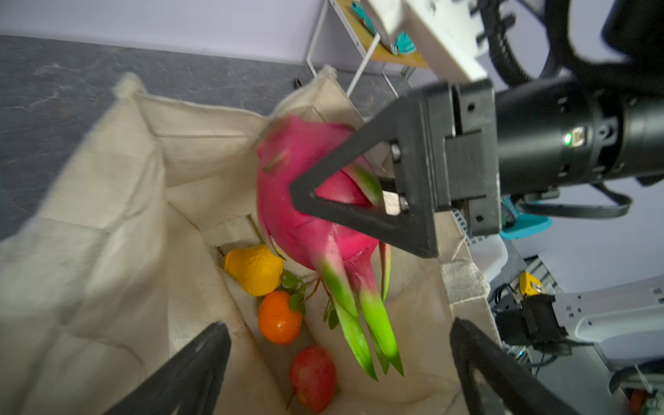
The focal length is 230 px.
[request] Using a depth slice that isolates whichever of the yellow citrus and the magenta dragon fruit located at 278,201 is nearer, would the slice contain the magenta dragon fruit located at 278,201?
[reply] yes
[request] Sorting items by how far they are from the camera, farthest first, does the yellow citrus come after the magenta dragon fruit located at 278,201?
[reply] no
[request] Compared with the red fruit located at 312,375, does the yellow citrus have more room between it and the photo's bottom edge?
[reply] yes
